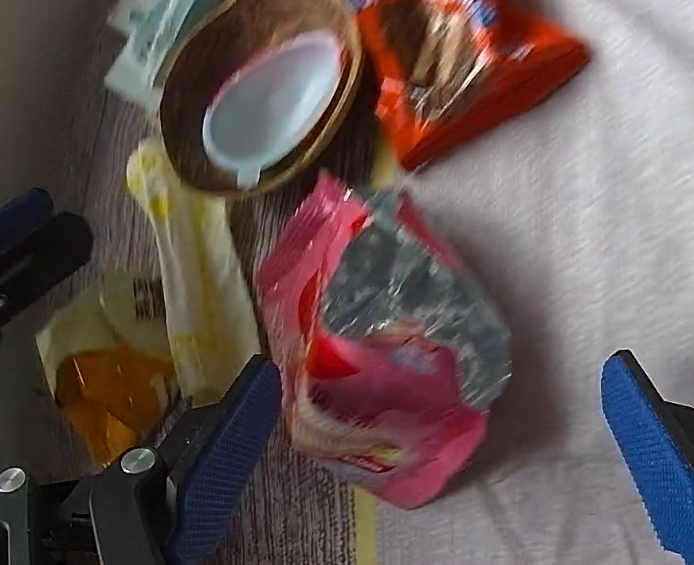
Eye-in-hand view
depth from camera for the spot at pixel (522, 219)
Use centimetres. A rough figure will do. Looks like 16 cm.
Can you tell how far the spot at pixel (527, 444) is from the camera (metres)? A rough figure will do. 0.15 m, roughly.
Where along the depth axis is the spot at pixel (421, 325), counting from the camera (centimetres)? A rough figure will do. It's about 13 cm away.
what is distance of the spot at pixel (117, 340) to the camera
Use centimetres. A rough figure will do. It's roughly 22 cm from the lens.
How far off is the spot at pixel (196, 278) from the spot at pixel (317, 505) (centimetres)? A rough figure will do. My estimate is 11 cm.
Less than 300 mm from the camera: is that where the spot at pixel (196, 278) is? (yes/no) Yes
